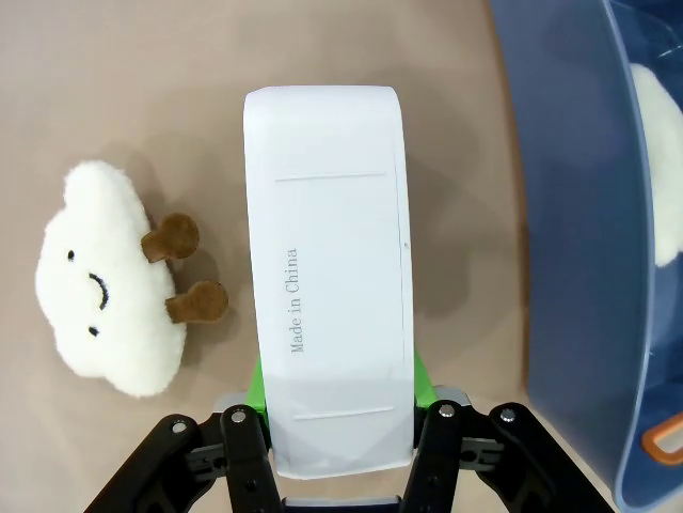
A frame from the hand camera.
In terms of distance from the camera, by what margin does the surface at <52, 466> exceed the surface at <310, 204> in cm? A rough figure will do. 7 cm
What's the distance to the surface at <505, 420> from the camera position in cm? A rough figure will do. 10 cm
Distance from the surface at <310, 204> to the surface at <505, 420> in cm? A rough figure will do. 8 cm
Is the separation between the surface at <336, 158> and the camera under 20 cm? Write 1 for yes and 0 for no. 1
Depth to the surface at <624, 115>, please. (in cm) A rough figure will do. 9 cm
